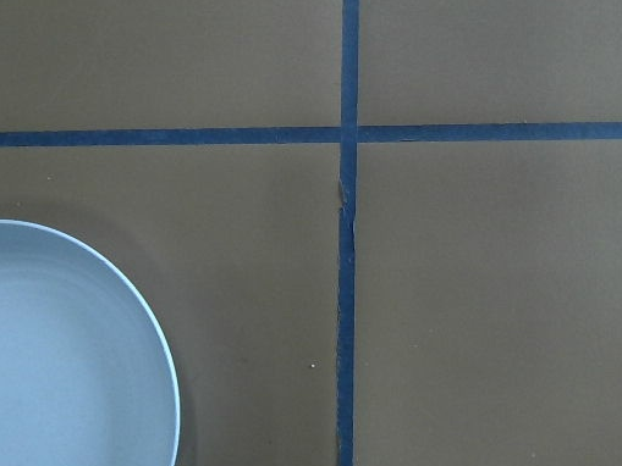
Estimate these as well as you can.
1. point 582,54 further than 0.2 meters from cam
yes
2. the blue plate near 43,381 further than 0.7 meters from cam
no
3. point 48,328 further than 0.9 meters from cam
no
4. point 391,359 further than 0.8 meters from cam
no
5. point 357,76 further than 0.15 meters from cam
yes
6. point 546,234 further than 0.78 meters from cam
no
